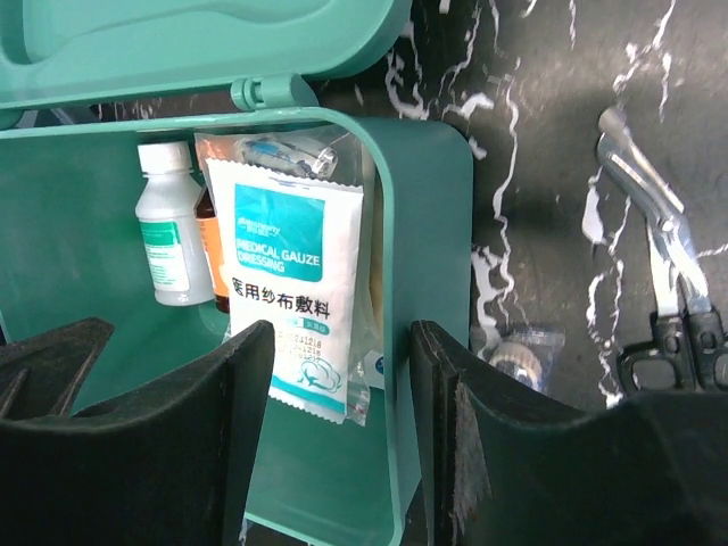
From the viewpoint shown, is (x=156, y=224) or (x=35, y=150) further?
(x=156, y=224)

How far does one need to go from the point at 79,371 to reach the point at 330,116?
16.7cm

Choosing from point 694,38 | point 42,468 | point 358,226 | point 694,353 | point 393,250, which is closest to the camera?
point 42,468

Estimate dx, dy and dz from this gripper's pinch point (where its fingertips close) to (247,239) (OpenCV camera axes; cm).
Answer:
(-3.5, -3.1, 1.6)

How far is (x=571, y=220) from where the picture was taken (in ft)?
0.698

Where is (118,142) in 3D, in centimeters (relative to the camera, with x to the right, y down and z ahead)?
(-14.4, -7.9, 26.0)

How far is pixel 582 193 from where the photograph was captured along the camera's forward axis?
20.7 centimetres

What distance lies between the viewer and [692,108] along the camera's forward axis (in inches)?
7.10

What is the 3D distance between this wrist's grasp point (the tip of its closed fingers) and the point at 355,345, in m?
0.026

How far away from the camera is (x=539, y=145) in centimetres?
20.8

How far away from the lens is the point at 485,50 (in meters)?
0.205

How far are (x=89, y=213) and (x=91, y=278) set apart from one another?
0.038 m

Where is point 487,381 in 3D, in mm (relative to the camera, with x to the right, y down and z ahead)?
(25, 21, 90)

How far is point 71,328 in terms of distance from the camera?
19.6cm

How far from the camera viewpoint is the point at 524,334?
0.240 m

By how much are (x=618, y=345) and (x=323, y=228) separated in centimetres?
16.4

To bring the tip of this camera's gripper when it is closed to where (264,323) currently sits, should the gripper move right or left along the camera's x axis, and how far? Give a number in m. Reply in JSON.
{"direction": "left", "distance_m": 0.022}

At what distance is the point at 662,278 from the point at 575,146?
72 millimetres

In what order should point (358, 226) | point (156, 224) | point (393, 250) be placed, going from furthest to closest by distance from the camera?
point (156, 224)
point (358, 226)
point (393, 250)

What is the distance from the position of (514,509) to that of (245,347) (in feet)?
0.238

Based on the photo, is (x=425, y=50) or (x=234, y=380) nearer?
(x=234, y=380)

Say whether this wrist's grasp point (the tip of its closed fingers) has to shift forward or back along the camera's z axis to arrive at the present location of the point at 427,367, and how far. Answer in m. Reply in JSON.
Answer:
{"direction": "back", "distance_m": 0.040}

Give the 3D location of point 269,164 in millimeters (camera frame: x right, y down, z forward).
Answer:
(-34, -40, 158)

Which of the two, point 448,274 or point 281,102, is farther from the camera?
point 448,274

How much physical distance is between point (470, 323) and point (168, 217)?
0.184m

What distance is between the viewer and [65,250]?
0.810 ft

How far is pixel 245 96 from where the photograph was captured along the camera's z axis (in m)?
0.142
